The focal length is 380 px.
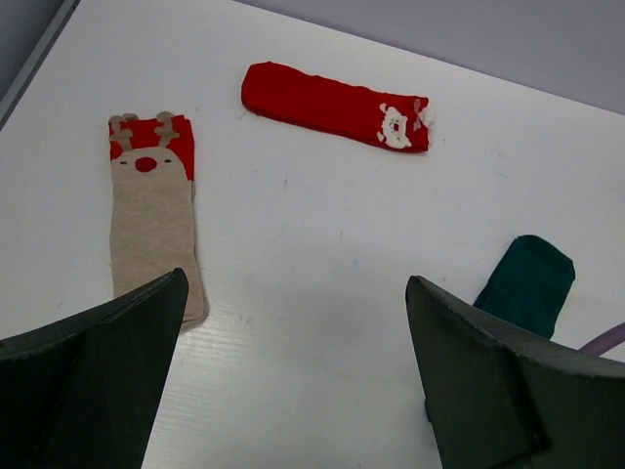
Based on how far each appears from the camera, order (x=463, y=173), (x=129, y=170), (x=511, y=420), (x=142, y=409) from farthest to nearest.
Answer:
(x=463, y=173), (x=129, y=170), (x=142, y=409), (x=511, y=420)

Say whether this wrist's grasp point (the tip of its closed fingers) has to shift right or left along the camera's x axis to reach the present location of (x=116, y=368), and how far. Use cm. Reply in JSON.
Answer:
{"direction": "left", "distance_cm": 4.3}

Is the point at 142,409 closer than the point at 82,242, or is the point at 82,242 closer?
the point at 142,409

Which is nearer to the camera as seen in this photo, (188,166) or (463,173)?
(188,166)

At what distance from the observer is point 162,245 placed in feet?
1.200

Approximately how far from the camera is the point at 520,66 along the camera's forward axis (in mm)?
557

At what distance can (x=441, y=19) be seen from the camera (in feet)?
1.677

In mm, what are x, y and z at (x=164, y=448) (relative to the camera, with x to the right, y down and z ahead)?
(-122, 177, 316)

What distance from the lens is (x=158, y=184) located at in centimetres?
38.5

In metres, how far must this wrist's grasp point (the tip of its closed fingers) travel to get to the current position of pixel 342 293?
0.255

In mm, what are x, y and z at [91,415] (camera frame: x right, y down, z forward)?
(-50, 40, 85)

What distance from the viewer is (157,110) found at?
43.6 centimetres

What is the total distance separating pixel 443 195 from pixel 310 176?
6.62 inches

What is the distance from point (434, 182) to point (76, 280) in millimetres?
406

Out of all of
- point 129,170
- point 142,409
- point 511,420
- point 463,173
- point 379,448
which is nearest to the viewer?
point 511,420

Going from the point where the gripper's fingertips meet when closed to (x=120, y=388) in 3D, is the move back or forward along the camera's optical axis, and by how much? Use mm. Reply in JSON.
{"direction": "back", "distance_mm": 51}

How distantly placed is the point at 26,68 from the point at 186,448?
1.485ft

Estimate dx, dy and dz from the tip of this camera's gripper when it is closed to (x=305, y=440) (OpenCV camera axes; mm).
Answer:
(1, 164, 190)

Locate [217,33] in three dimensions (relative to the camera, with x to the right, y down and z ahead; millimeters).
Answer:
(-123, -267, 497)

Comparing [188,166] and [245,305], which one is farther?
[188,166]

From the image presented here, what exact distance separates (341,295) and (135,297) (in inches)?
11.79

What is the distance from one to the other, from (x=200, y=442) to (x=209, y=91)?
37.8cm

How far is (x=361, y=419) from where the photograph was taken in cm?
35.5

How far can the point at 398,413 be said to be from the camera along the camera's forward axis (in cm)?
36.4

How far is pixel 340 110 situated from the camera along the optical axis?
1.554 feet

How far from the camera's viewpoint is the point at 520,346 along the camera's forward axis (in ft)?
0.266

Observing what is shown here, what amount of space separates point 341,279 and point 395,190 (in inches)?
5.31
